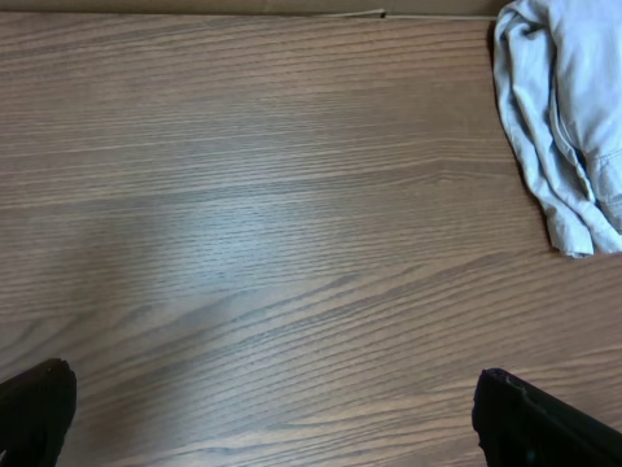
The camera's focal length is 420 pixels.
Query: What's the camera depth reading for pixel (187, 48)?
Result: About 0.374 m.
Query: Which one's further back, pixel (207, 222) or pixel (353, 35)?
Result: Pixel (353, 35).
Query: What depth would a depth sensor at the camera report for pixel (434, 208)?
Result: About 0.437 m.
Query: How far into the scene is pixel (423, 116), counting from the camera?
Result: About 0.444 m.
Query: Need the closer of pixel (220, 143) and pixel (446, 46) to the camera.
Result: Pixel (220, 143).
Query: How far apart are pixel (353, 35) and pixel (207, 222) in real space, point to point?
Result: About 0.241 m.
